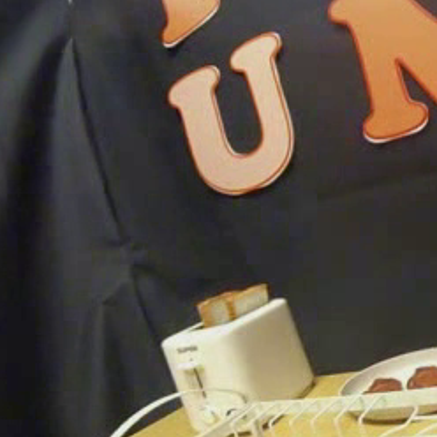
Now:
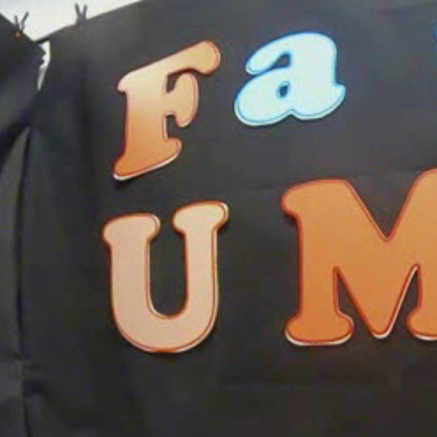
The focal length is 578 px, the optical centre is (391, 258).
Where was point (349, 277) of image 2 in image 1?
[412, 65]
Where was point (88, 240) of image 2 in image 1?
[156, 110]
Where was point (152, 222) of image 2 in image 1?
[211, 72]
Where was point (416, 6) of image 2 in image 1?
out of view
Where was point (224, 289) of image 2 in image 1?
[295, 111]
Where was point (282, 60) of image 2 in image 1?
out of view
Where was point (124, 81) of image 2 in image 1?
out of view
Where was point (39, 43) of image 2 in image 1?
out of view
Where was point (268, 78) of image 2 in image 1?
out of view
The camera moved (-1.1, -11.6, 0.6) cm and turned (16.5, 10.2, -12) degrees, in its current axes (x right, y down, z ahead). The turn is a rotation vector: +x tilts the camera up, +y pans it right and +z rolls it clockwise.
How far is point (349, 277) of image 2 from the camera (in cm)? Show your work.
In image 1: (412, 65)
Lens distortion: too large to triangulate
Depth by eye ≈ 91.2 cm
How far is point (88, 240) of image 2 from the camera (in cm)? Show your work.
In image 1: (156, 110)
Lens distortion: too large to triangulate
Depth by eye ≈ 106.7 cm
